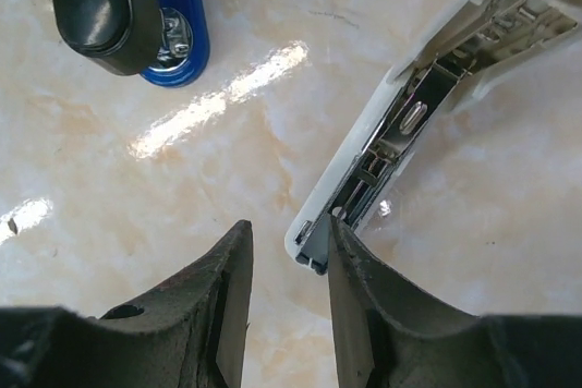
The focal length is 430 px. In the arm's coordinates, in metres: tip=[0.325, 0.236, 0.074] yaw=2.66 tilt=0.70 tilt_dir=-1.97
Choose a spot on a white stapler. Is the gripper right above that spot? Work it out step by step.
White stapler: at (465, 69)
Where the gripper would land: (301, 191)
Offset right in the image ≈ 0.056 m
Offset up in the image ≈ 0.054 m
Image right, in the arm's axes = (cos(yaw), sin(yaw)) = (cos(2.66), sin(2.66)) = (-0.886, 0.463)
Image up, in the arm's axes = (-sin(yaw), cos(yaw)) = (-0.463, -0.886)
Move = offset right × image right + offset up × image up = 0.056 × (-0.886, 0.463) + 0.054 × (-0.463, -0.886) = (-0.075, -0.022) m
Target = tip + move = (0.325, 0.236) + (-0.075, -0.022) = (0.250, 0.214) m
Distance to move = √((-0.075)² + (-0.022)²) = 0.078 m
Lined up (within 0.02 m)? 0.078 ≥ 0.02, so no
